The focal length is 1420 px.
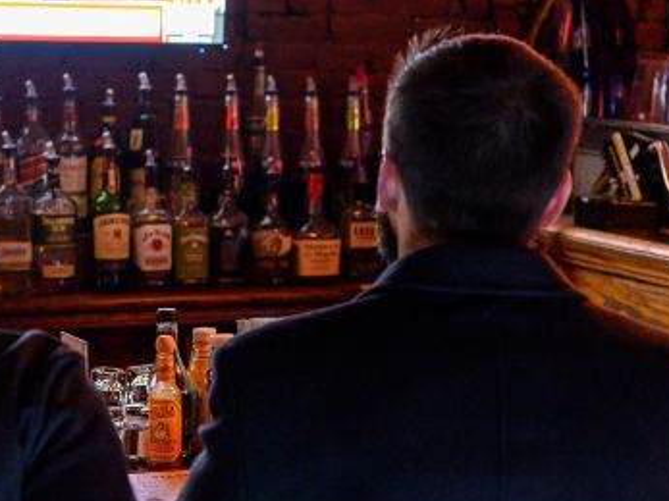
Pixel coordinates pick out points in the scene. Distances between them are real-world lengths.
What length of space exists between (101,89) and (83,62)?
10 centimetres

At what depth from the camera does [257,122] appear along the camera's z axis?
4.35 metres

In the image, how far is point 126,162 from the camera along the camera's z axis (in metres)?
4.07

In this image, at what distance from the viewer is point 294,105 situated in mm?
4489

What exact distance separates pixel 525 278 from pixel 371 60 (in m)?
3.13

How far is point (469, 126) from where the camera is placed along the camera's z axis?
1525 millimetres

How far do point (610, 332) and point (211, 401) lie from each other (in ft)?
1.38

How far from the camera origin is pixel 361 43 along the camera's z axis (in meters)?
4.52

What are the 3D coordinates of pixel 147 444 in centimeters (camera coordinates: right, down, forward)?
(-31, 32, 236)

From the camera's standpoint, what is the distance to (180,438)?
2375 mm

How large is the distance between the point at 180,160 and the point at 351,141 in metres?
0.52

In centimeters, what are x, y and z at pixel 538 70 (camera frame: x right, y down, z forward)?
(22, -20, 154)

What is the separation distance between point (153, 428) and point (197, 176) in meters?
2.11

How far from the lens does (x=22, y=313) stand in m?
3.78

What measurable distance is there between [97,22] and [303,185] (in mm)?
774

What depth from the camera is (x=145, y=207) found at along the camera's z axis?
396cm

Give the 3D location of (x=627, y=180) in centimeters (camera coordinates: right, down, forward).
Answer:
(72, -17, 349)

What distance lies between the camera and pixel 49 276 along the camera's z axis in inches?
152
